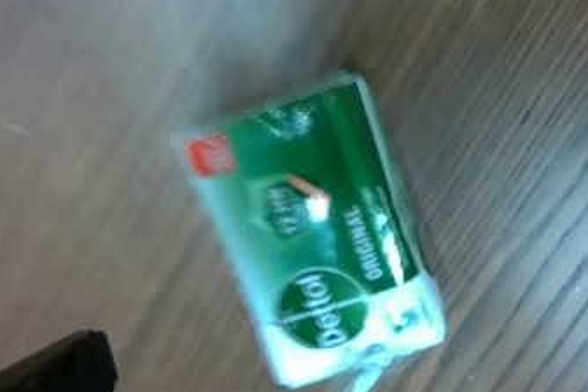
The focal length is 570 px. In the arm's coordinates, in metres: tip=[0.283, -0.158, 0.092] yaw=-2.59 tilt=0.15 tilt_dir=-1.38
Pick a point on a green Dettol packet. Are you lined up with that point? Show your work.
Green Dettol packet: pixel (293, 165)
Going straight down, the gripper lands at: (362, 202)
Gap right in the image ≈ -0.020 m
Gap up in the image ≈ 0.011 m
Image right, in the arm's axes = (cos(yaw), sin(yaw)) = (cos(-2.59), sin(-2.59)) = (-0.852, -0.524)
Image up, in the arm's axes = (-sin(yaw), cos(yaw)) = (0.524, -0.852)
Move = gap right * image right + gap up * image up = -0.020 * (-0.852, -0.524) + 0.011 * (0.524, -0.852) = (0.023, 0.001) m
New position = tip + move = (0.283, -0.158) + (0.023, 0.001) = (0.306, -0.157) m
Distance to move = sqrt(0.023^2 + 0.001^2) = 0.023 m
Lined up (within 0.02 m)? 0.023 >= 0.02, so no
